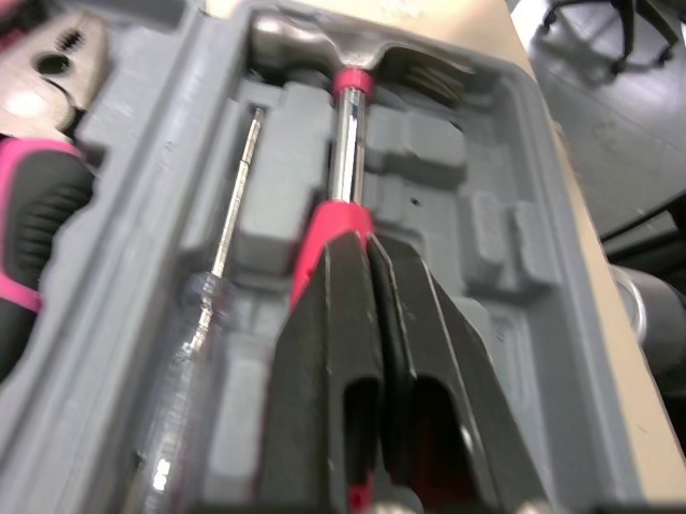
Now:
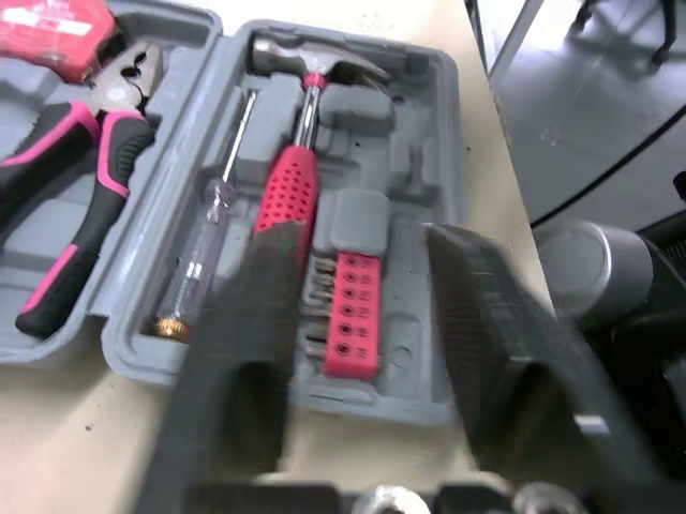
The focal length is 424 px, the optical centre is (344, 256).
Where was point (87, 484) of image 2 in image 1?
out of view
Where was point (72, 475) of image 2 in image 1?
out of view
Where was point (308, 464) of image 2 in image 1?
out of view
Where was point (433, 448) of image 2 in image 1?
out of view
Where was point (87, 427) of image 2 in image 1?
out of view
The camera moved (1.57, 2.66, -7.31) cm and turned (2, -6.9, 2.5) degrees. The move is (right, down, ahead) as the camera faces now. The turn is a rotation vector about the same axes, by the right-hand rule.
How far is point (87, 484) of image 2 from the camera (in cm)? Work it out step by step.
Same point in image 1: out of view, so can't triangulate
Estimated depth ≈ 13.1 cm
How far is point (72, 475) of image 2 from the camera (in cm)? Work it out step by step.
Same point in image 1: out of view, so can't triangulate
Estimated depth ≈ 13.2 cm
